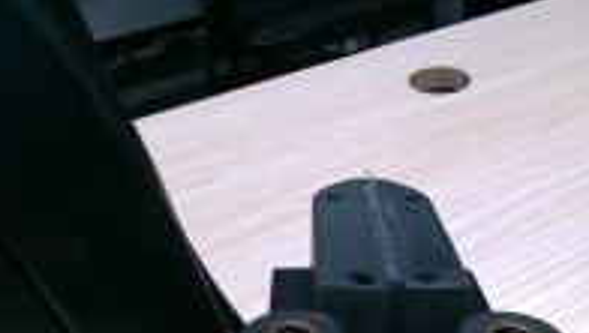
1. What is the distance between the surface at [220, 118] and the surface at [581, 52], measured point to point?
30.7 cm
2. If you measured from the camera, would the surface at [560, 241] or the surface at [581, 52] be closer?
The surface at [560, 241]
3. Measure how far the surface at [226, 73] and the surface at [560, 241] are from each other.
124.9 cm
